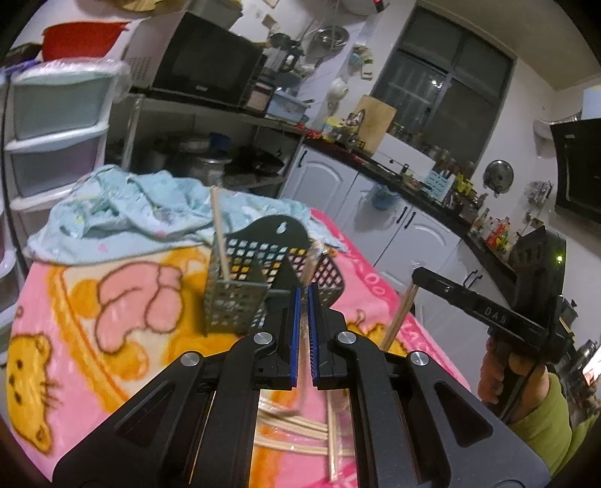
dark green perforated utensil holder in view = yes
